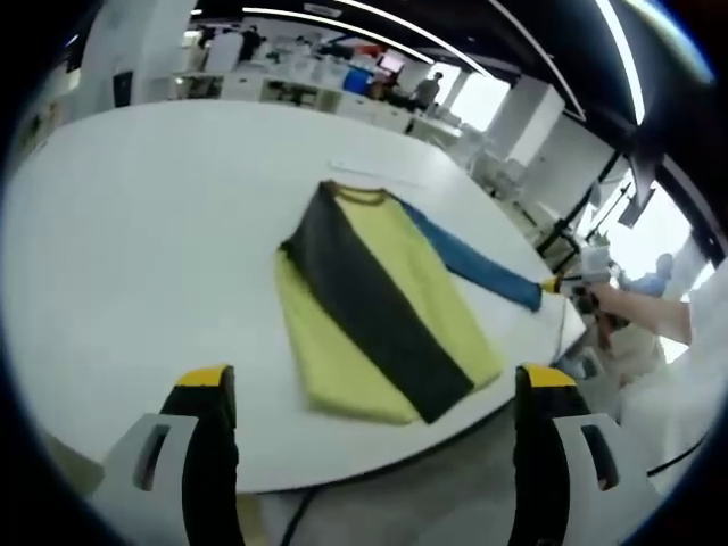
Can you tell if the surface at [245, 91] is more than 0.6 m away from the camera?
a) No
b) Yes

b) Yes

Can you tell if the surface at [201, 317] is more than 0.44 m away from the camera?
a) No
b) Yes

a) No

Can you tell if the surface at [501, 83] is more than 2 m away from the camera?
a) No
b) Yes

b) Yes

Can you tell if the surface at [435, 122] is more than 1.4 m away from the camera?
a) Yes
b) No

a) Yes

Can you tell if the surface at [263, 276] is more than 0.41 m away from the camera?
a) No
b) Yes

a) No

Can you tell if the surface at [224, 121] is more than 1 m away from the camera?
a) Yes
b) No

b) No

